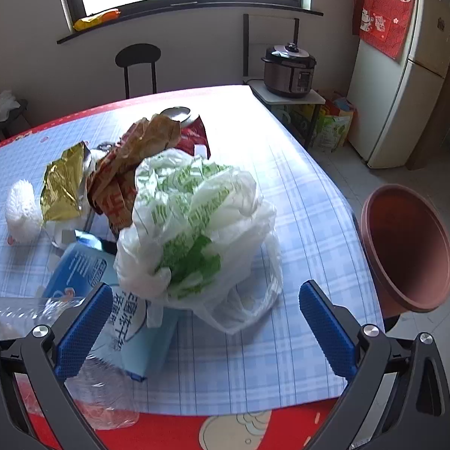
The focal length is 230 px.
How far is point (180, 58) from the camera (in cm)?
110.6
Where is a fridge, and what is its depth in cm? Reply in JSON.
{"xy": [385, 135], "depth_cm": 103.9}
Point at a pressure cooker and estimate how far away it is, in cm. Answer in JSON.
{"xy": [289, 66], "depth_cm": 88.6}
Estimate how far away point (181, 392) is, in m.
0.187
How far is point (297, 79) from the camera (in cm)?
93.4
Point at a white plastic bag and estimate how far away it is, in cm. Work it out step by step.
Position in the image: (202, 221)
Endpoints: (194, 313), (210, 161)
Size in pixels = sqrt((210 - 194)^2 + (313 - 161)^2) = 153 px
Real size: about 14.5 cm
Depth = focal length * real size / size in pixels = 230 * 14.5 / 153 = 21.8 cm
